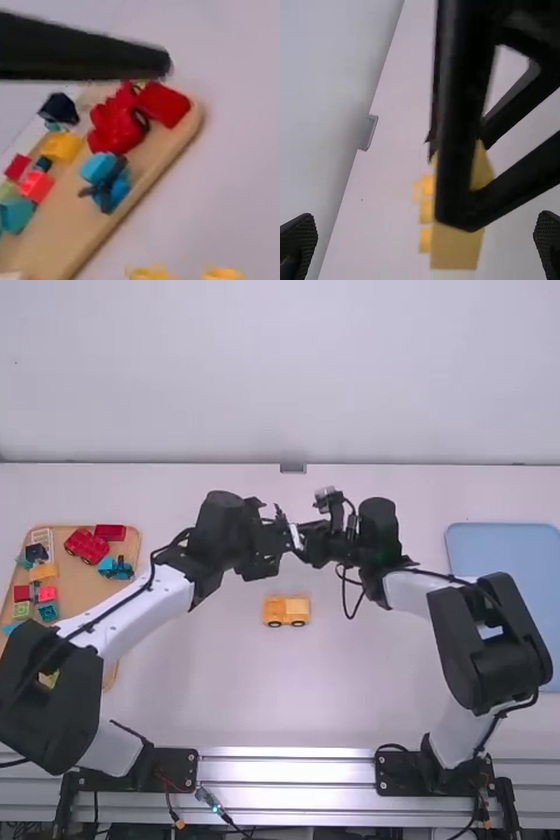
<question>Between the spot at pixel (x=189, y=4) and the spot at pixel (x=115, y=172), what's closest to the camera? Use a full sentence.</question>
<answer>Of the spot at pixel (x=189, y=4) and the spot at pixel (x=115, y=172), the camera is closer to the spot at pixel (x=115, y=172).</answer>
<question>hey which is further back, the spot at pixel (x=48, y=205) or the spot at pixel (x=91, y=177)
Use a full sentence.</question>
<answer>Comparing the spot at pixel (x=91, y=177) and the spot at pixel (x=48, y=205), the more distant object is the spot at pixel (x=48, y=205).</answer>
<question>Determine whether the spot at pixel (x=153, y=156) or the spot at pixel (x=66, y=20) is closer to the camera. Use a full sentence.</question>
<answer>In the comparison between the spot at pixel (x=153, y=156) and the spot at pixel (x=66, y=20), the closer to the camera is the spot at pixel (x=153, y=156).</answer>
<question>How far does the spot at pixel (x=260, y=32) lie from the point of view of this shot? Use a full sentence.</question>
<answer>The estimated depth of the spot at pixel (x=260, y=32) from the camera is 20.0 inches.</answer>
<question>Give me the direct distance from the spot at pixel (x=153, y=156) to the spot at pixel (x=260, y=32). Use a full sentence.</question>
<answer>The 3D distance between the spot at pixel (x=153, y=156) and the spot at pixel (x=260, y=32) comes to 6.4 inches.</answer>
